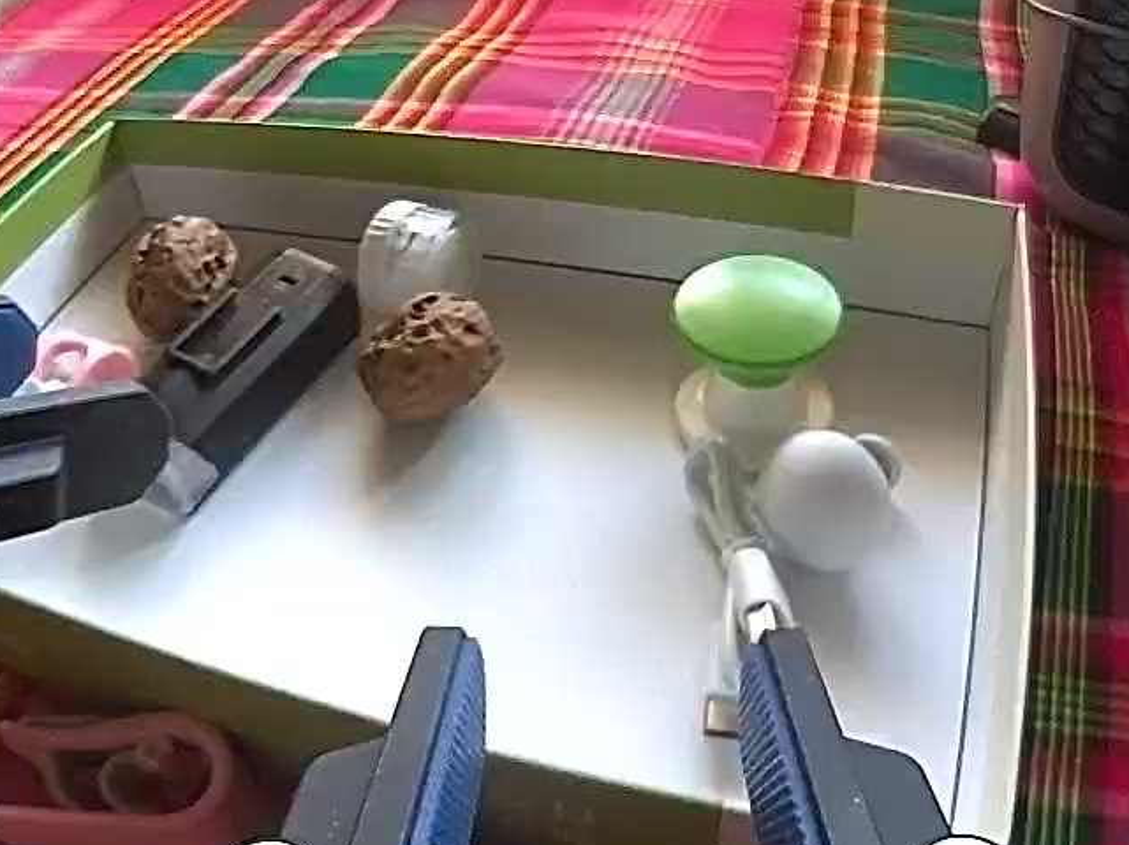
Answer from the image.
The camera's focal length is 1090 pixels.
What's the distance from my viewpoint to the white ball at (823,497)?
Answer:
Approximately 18.5 cm
